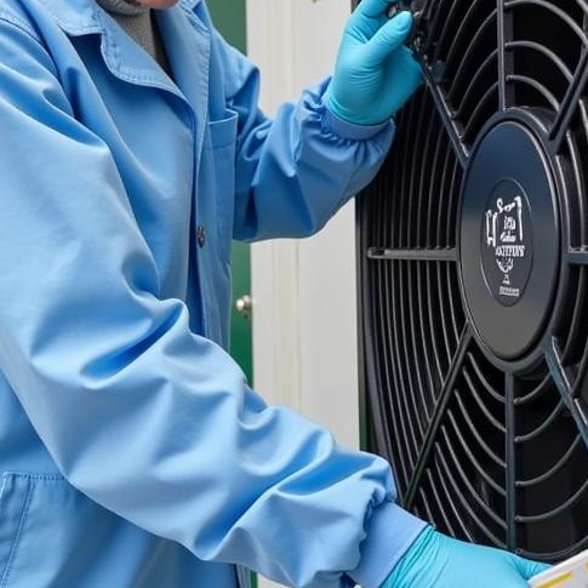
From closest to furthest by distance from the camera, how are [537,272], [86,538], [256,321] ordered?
1. [537,272]
2. [86,538]
3. [256,321]

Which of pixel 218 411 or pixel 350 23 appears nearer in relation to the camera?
pixel 218 411

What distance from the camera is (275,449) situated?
832 millimetres

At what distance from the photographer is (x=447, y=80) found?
0.99 metres

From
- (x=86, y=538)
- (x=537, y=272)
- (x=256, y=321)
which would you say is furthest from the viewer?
(x=256, y=321)

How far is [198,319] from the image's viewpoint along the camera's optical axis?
3.62 feet

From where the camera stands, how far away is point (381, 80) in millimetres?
1108

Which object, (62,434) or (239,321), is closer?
(62,434)

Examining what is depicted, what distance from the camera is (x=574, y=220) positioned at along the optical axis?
734 millimetres

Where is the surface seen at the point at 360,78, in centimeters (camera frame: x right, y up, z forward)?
(7, 22, 110)

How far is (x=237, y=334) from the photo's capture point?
2318 mm

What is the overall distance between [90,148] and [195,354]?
0.61ft

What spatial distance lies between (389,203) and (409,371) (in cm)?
19

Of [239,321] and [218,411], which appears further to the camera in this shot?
[239,321]

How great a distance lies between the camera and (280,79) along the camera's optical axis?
5.89 feet

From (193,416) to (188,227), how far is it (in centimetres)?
29

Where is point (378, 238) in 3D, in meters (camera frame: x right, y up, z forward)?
(0.09, 0.06, 1.17)

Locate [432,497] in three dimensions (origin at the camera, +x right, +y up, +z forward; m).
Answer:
(0.13, -0.20, 1.04)

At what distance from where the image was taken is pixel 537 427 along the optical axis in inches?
33.7

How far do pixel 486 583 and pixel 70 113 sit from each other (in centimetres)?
51

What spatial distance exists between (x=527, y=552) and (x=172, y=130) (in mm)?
509

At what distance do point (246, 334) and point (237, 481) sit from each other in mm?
1448

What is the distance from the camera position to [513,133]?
2.68ft
